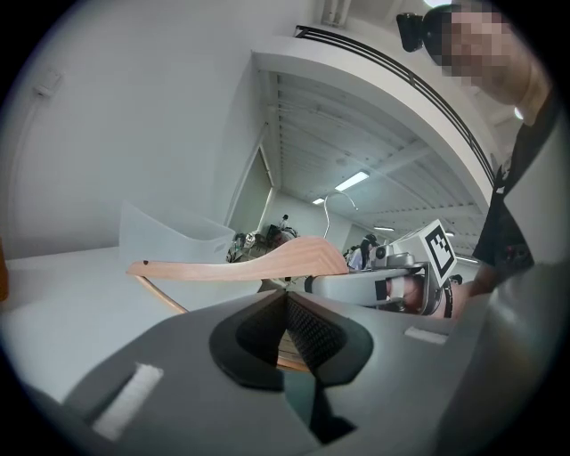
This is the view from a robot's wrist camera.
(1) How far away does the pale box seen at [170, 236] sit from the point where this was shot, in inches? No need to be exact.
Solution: 10 inches
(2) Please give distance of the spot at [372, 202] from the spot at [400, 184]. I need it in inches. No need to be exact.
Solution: 62 inches
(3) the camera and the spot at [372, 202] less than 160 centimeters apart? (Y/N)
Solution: N
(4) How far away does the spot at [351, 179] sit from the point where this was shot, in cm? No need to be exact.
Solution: 229 centimeters
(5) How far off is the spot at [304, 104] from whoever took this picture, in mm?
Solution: 1429 millimeters
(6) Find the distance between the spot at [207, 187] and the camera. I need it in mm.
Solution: 1148 millimeters
